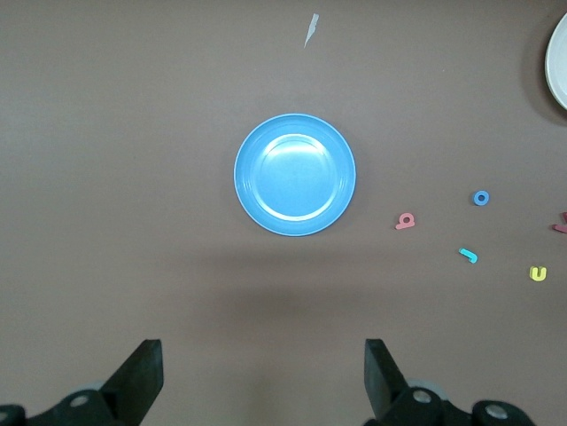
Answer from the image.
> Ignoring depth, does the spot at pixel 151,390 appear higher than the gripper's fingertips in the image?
no
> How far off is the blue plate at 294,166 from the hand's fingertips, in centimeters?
43.6
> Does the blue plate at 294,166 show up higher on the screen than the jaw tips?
yes
